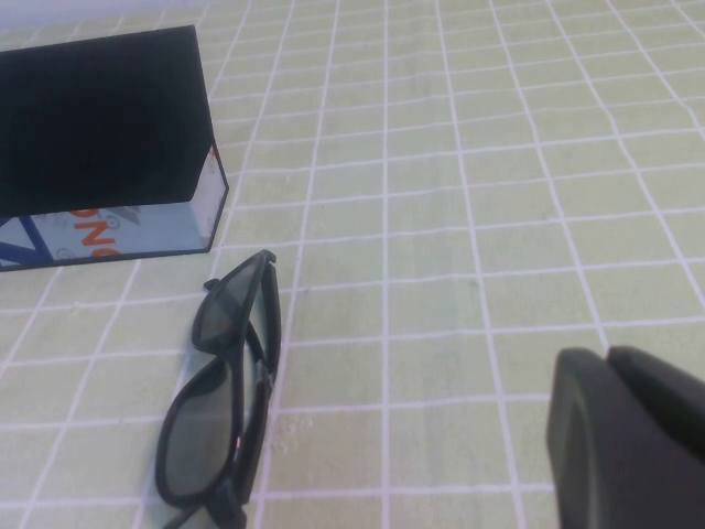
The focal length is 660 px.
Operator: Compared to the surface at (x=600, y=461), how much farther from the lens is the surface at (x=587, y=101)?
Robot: Roughly 36.9 cm.
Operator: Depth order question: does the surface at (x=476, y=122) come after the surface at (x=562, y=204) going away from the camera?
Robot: Yep.
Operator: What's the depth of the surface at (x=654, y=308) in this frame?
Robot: Roughly 30.4 cm.
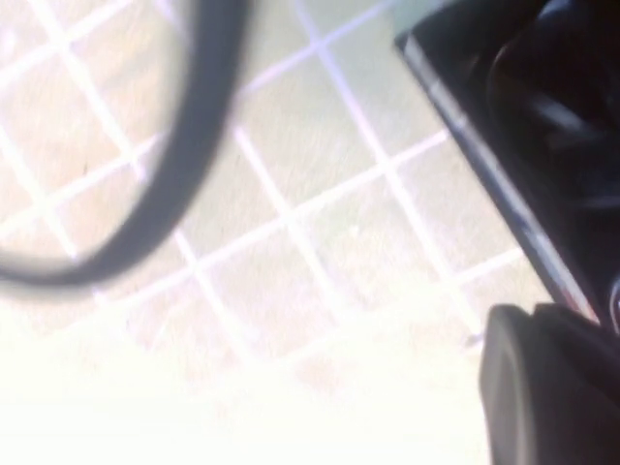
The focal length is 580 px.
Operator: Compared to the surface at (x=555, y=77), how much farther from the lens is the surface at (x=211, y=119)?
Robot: Roughly 3.1 cm.
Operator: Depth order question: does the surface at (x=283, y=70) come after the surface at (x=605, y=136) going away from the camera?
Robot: Yep.
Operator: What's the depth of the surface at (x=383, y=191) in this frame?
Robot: Roughly 20.3 cm.
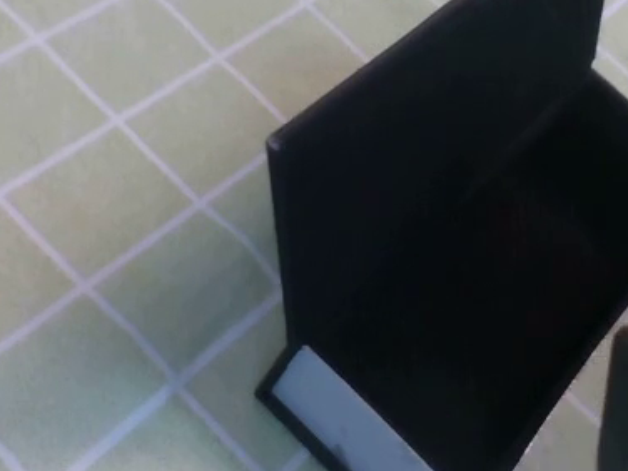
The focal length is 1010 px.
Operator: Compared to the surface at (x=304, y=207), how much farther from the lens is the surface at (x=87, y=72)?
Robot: Roughly 8.8 cm.
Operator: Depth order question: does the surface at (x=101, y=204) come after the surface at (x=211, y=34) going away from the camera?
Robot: Nope.
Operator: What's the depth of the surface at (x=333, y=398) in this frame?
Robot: Roughly 27.6 cm.
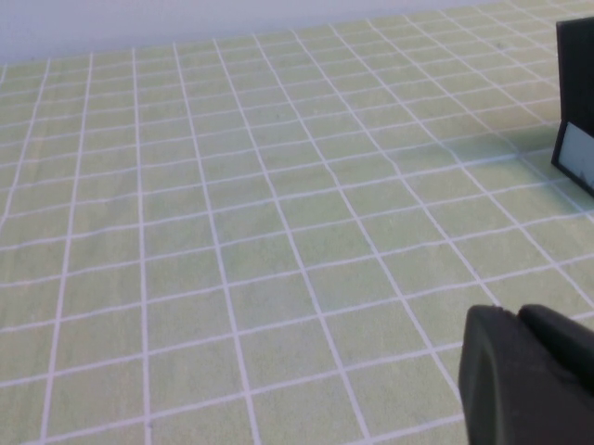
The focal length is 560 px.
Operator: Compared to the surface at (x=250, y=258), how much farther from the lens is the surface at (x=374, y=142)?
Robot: Roughly 10.9 cm.
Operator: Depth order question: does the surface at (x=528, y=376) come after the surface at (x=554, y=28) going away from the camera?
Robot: Nope.
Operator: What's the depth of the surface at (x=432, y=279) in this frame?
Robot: Roughly 33.0 cm.
